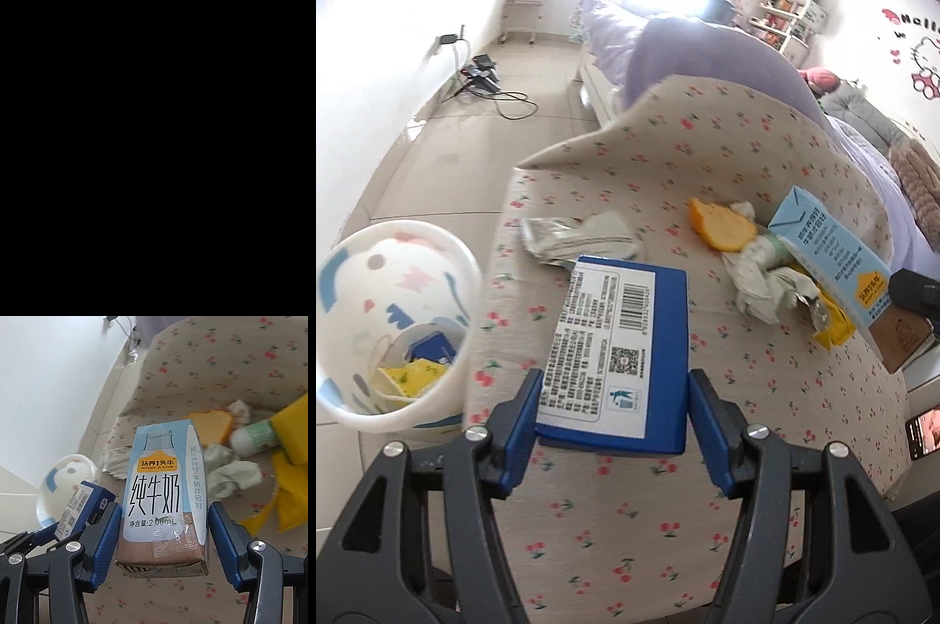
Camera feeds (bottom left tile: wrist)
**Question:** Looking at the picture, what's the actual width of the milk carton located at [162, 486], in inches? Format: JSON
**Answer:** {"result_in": 2.0}

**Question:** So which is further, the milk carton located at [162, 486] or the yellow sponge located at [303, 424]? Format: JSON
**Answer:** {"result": "yellow sponge"}

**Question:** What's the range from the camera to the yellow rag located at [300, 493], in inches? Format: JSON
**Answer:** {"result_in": 6.6}

